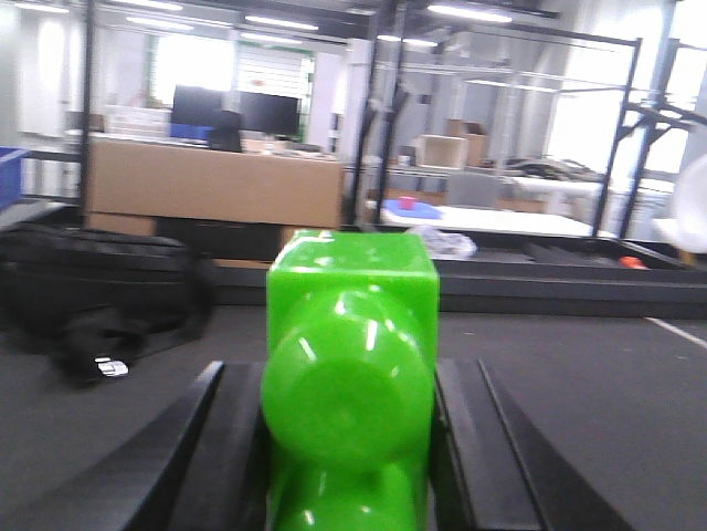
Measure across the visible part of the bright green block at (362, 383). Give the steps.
True size ≈ 2.9 cm
Edge pixels: (263, 379), (432, 386)
Size in the image = √((432 - 263)² + (386 - 379)²) = 169 px
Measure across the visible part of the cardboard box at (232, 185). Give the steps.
True size ≈ 45.2 cm
Edge pixels: (90, 175), (342, 193)
Size in the image = √((342 - 90)² + (193 - 175)²) = 253 px
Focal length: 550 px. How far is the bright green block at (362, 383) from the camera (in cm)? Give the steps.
Depth = focal length × true size / size in the image = 550 × 2.9 / 169 = 9.4 cm
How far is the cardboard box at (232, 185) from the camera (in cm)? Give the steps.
Depth = focal length × true size / size in the image = 550 × 45.2 / 253 = 98.3 cm
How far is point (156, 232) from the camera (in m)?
0.967
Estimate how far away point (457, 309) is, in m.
1.089
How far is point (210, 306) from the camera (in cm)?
88.2
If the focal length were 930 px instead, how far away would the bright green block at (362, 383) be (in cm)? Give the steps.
Depth = focal length × true size / size in the image = 930 × 2.9 / 169 = 16.0 cm
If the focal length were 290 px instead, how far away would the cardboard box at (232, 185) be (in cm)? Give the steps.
Depth = focal length × true size / size in the image = 290 × 45.2 / 253 = 51.8 cm
